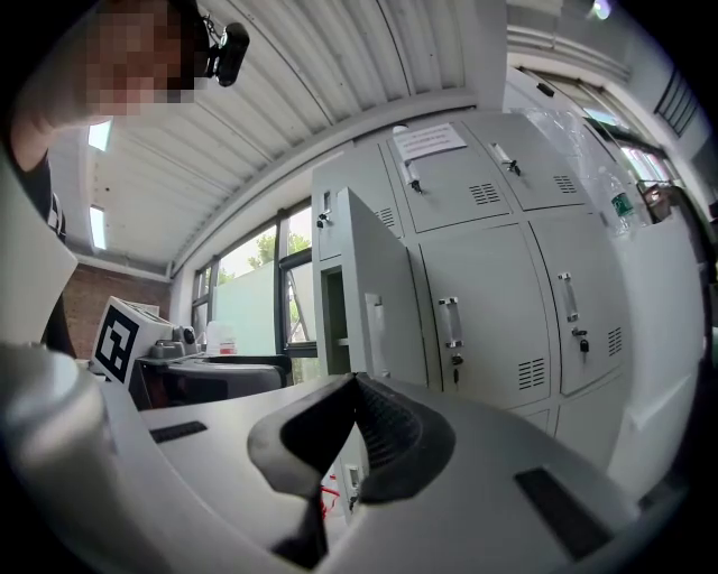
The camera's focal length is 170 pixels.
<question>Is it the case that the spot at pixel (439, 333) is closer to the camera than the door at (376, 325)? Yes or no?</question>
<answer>no</answer>
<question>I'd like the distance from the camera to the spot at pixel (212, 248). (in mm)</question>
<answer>about 2055 mm</answer>
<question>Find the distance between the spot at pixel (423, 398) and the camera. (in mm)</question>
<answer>about 68 mm</answer>
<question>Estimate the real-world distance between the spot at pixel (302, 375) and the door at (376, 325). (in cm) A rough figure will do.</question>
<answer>about 159 cm</answer>
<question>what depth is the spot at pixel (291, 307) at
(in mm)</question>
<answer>about 1574 mm</answer>
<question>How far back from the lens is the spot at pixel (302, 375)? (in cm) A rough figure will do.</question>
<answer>about 146 cm</answer>
